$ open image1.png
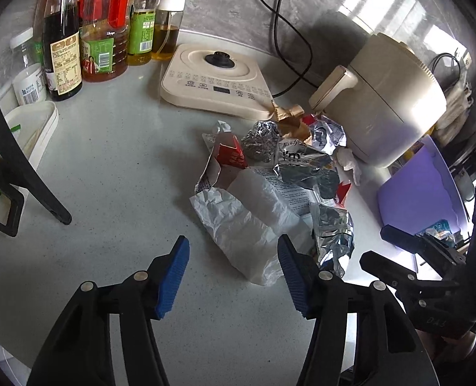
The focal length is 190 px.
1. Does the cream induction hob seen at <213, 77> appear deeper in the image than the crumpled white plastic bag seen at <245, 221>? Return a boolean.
True
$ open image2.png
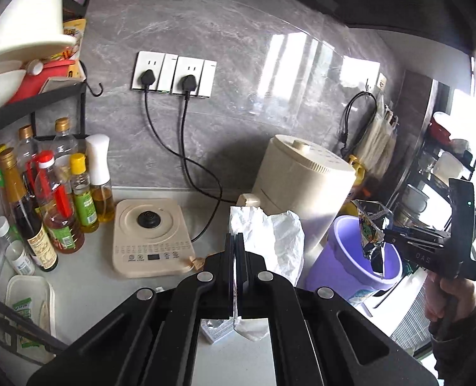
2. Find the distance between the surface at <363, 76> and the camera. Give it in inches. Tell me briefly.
19.3 inches, roughly.
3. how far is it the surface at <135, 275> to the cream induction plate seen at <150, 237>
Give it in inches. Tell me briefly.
About 3.9 inches.
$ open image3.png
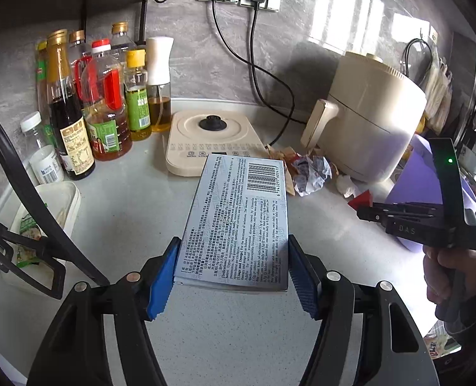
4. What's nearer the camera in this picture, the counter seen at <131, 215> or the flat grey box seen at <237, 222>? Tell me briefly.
I'd say the flat grey box.
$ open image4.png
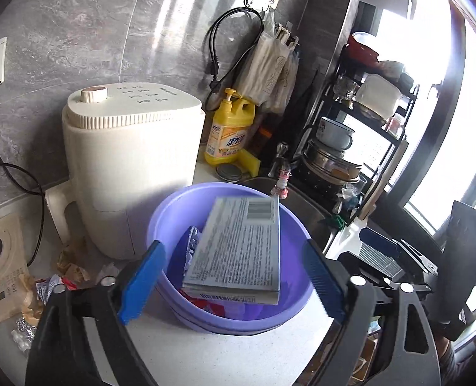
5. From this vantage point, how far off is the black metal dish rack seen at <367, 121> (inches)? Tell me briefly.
Looks like 18.7 inches.
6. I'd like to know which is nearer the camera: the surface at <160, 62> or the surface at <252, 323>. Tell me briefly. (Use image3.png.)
That would be the surface at <252, 323>.
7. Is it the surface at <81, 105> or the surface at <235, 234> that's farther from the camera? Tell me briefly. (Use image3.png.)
The more distant is the surface at <81, 105>.
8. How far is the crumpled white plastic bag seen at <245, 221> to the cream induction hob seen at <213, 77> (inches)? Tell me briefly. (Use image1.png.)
That's roughly 8.8 inches.
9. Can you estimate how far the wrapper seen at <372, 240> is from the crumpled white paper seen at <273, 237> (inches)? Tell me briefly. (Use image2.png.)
roughly 5.8 inches
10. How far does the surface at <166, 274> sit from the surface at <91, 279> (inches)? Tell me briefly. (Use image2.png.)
Somewhere around 6.2 inches.
